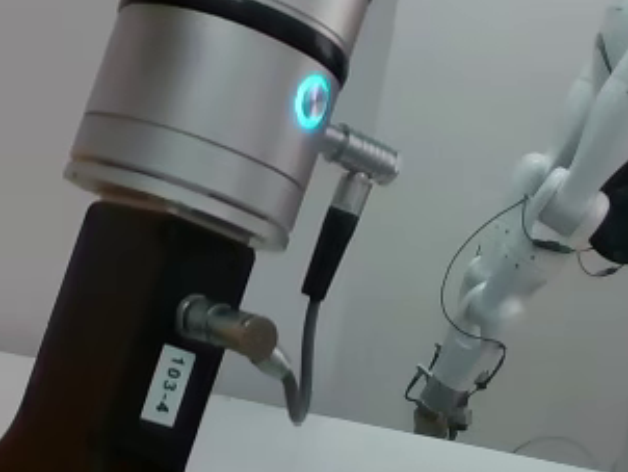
Q: Is the surface at x=406, y=331 farther from the camera than the surface at x=57, y=269, or is it the other way around?
A: the surface at x=406, y=331
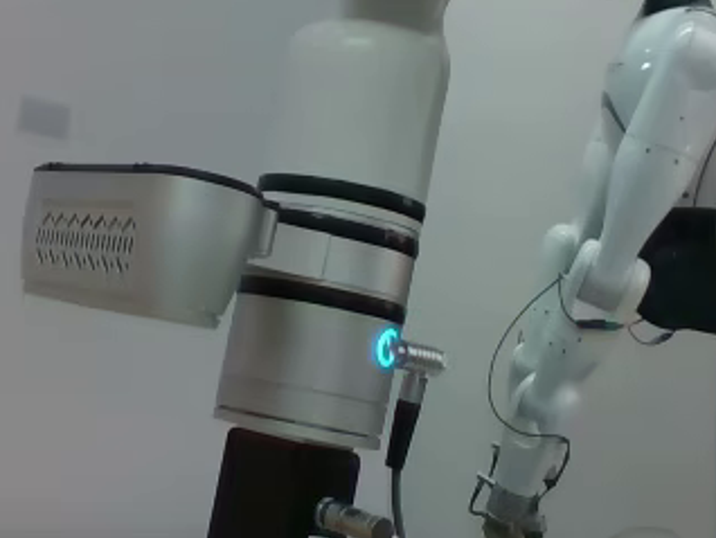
Q: Is the surface at x=527, y=127 farther from the camera than the surface at x=142, y=485, or is it the other way around?
A: the surface at x=527, y=127
